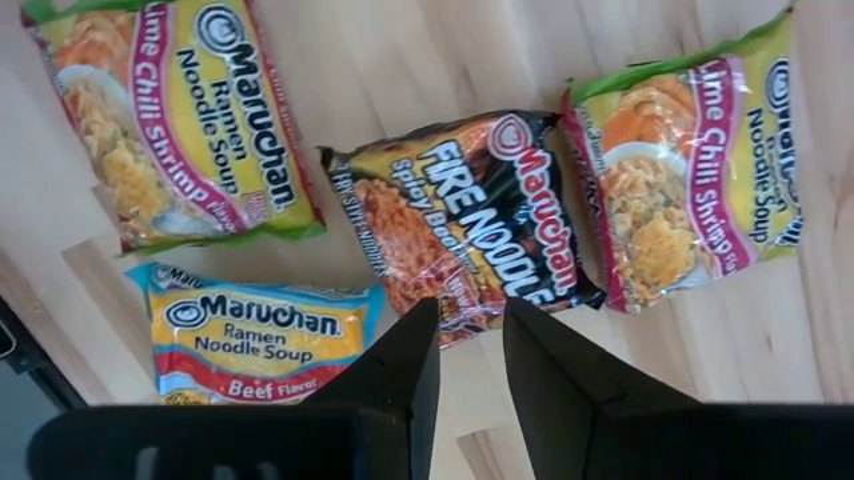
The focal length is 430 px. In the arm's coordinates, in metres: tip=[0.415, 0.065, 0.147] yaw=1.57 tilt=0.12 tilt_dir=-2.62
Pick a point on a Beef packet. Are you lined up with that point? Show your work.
Beef packet: at (449, 188)
Where the gripper would land: (469, 228)
Error right in the picture ~ -0.010 m
Error up in the picture ~ 0.019 m
Picture right, in the arm's axes = (cos(yaw), sin(yaw)) = (cos(1.57), sin(1.57)) = (0.001, 1.000)
Picture up, in the arm's axes = (-sin(yaw), cos(yaw)) = (-1.000, 0.001)
Move = error right * picture right + error up * picture up = -0.010 * (0.001, 1.000) + 0.019 * (-1.000, 0.001) = (-0.019, -0.010) m
Target = tip + move = (0.415, 0.065) + (-0.019, -0.010) = (0.396, 0.055) m
Distance to move = sqrt((-0.019)**2 + (-0.010)**2) = 0.021 m
Lined up (within 0.02 m)? 0.021 >= 0.02, so no
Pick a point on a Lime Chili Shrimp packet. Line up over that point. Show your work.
Lime Chili Shrimp packet: at (681, 122)
Where the gripper would land: (469, 228)
Error right in the picture ~ 0.095 m
Error up in the picture ~ 0.050 m
Picture right, in the arm's axes = (cos(yaw), sin(yaw)) = (cos(1.57), sin(1.57)) = (0.001, 1.000)
Picture up, in the arm's axes = (-sin(yaw), cos(yaw)) = (-1.000, 0.001)
Move = error right * picture right + error up * picture up = 0.095 * (0.001, 1.000) + 0.050 * (-1.000, 0.001) = (-0.050, 0.095) m
Target = tip + move = (0.415, 0.065) + (-0.050, 0.095) = (0.365, 0.160) m
Distance to move = sqrt((-0.050)**2 + 0.095**2) = 0.107 m
Already lined up (within 0.02 m)? 0.107 >= 0.02, so no
